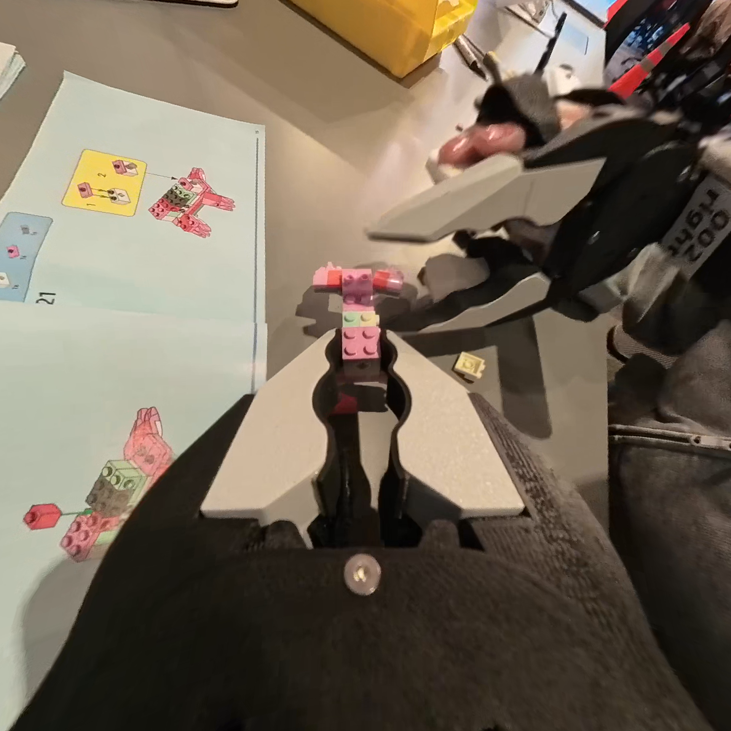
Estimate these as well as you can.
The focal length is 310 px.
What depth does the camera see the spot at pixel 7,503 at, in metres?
Approximately 0.104 metres.
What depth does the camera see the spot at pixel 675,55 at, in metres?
Approximately 3.153 metres.
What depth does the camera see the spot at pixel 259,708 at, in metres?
Approximately 0.038 metres.
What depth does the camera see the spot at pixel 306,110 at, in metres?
Approximately 0.282 metres.
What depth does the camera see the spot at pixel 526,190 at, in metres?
Approximately 0.125 metres.
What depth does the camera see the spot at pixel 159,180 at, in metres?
Approximately 0.194 metres.
